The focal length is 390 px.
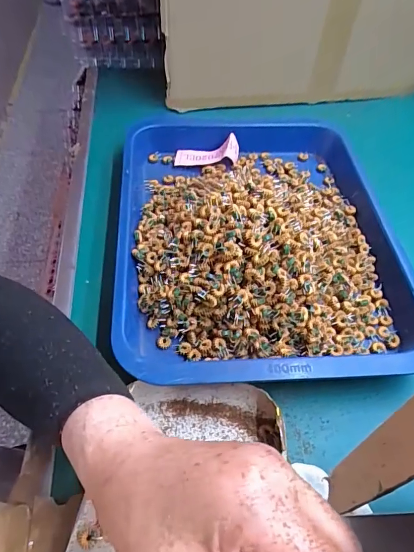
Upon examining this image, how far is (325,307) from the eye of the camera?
372mm

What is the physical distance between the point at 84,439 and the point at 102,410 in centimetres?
1.9

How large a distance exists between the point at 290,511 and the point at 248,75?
24.12 inches

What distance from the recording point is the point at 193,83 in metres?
0.613

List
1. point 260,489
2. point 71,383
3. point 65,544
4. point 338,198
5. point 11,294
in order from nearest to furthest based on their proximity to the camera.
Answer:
point 260,489 → point 71,383 → point 65,544 → point 11,294 → point 338,198

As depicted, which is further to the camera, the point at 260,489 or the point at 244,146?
the point at 244,146

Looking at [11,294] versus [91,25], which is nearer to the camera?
[11,294]

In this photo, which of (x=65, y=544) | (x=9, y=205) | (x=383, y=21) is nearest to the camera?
(x=65, y=544)

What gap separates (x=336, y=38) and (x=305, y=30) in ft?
0.231

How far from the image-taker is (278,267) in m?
0.348

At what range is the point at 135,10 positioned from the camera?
25.51 inches

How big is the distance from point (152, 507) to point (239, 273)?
0.749 ft

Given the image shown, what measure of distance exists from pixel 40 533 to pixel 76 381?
0.129 metres

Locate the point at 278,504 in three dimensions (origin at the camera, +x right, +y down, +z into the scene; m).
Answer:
(0.026, 0.086, 0.136)

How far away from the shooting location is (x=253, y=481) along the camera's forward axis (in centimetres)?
13.9

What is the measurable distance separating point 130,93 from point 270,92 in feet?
0.739

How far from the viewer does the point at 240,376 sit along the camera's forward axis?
0.309 metres

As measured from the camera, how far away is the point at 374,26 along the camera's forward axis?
2.128ft

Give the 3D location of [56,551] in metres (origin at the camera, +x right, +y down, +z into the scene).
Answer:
(-0.105, 0.193, 0.246)

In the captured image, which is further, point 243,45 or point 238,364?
point 243,45

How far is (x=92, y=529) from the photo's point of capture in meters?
0.254

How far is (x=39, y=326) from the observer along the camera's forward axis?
0.888 feet

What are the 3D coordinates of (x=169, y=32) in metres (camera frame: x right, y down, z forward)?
(-0.050, -0.301, 0.536)
